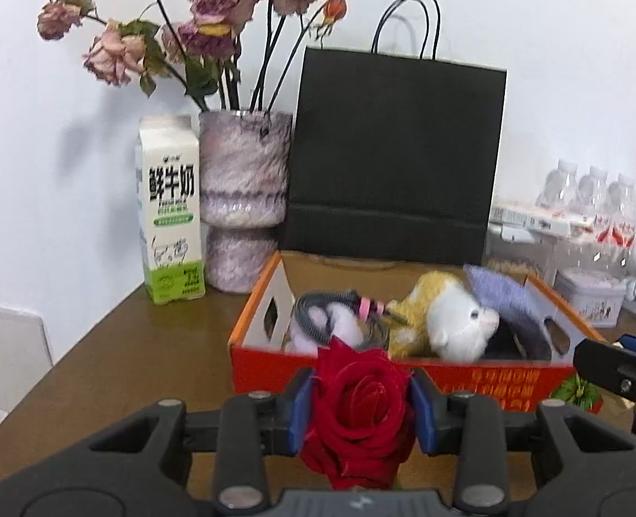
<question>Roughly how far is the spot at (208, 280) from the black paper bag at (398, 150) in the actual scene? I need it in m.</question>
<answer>0.311 m.</answer>
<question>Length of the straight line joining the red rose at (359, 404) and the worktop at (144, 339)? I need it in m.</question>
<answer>0.362 m.</answer>
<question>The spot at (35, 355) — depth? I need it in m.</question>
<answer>0.772 m.</answer>
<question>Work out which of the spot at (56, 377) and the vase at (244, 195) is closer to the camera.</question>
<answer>The spot at (56, 377).</answer>
